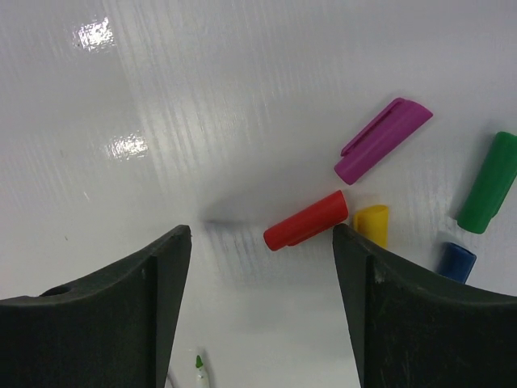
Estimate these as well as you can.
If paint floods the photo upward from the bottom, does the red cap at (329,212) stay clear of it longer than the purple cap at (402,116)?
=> No
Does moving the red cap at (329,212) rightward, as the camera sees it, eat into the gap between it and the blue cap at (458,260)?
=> Yes
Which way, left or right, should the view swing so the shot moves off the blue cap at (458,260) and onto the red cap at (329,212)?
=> Left
